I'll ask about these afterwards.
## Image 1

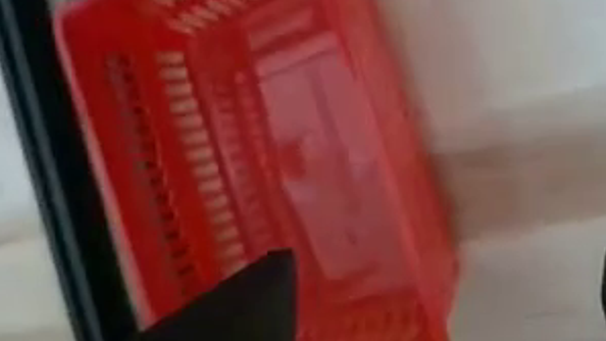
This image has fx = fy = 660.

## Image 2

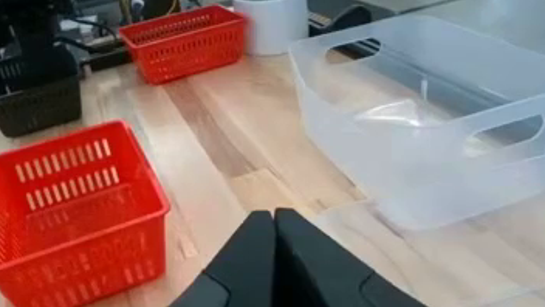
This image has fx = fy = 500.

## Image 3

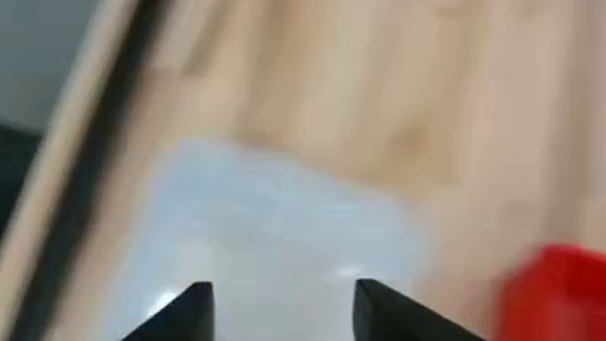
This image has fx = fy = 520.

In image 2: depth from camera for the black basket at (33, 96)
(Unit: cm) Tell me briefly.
Estimated at 53.1 cm.

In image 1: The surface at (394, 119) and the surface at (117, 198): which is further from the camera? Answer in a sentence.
The surface at (117, 198), it's more distant.

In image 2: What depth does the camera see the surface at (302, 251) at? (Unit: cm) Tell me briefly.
Maybe 8.4 cm.

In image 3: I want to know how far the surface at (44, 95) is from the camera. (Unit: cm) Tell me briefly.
About 122.7 cm from the camera.

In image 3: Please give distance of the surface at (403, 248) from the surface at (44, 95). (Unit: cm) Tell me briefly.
~112.6 cm

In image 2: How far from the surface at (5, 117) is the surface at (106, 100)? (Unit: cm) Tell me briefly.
About 12.3 cm apart.

